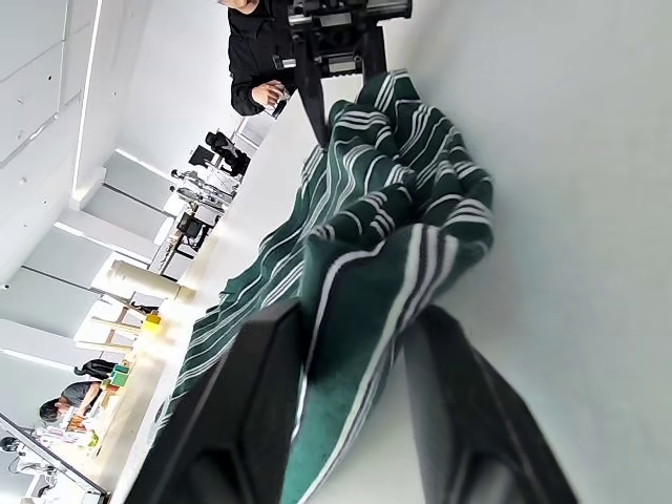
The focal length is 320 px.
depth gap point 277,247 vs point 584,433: 196 millimeters
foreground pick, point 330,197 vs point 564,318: Point 564,318
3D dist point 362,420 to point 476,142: 143 millimeters
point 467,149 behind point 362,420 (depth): 65 millimeters
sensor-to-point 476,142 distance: 162 millimeters
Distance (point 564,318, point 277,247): 222 millimeters
